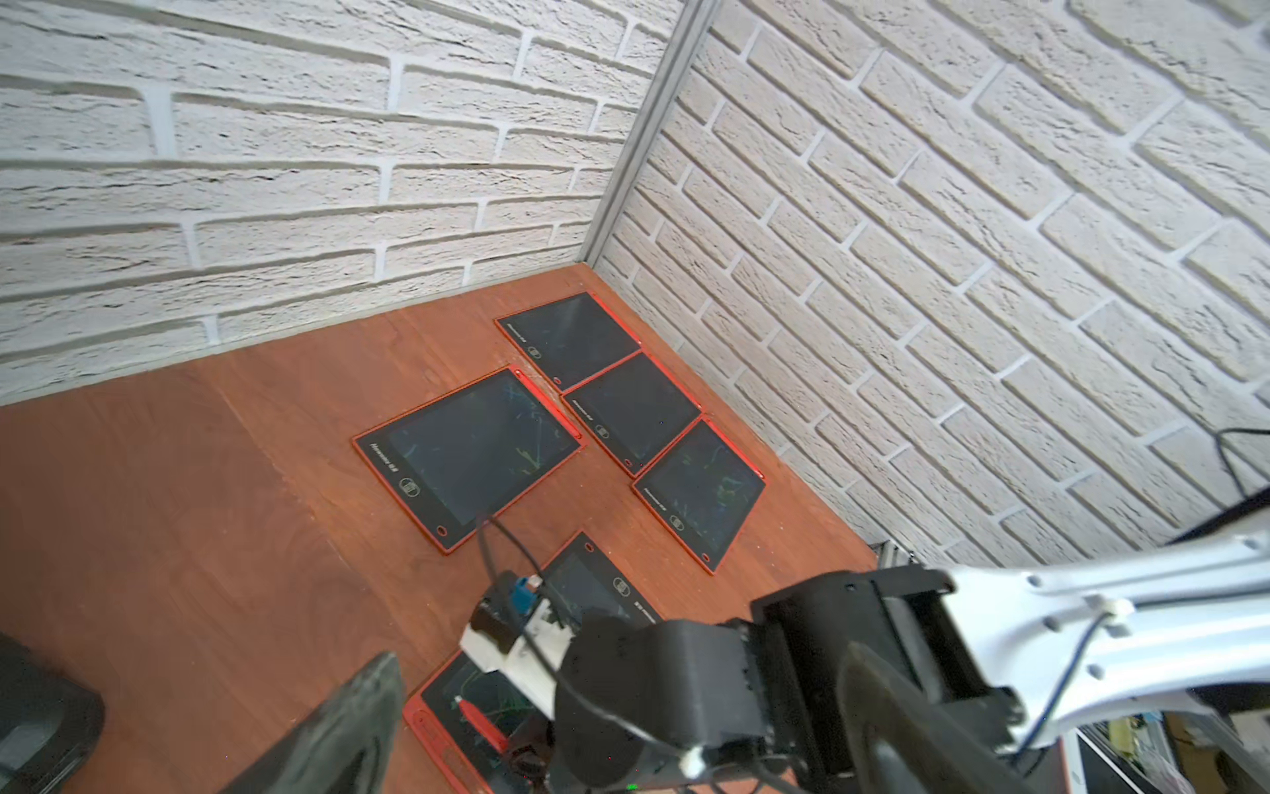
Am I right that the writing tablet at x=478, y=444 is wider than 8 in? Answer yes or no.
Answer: No
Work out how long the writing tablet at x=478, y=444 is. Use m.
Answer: It comes to about 0.210 m.
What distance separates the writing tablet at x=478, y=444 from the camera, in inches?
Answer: The writing tablet at x=478, y=444 sits about 19.5 in away.
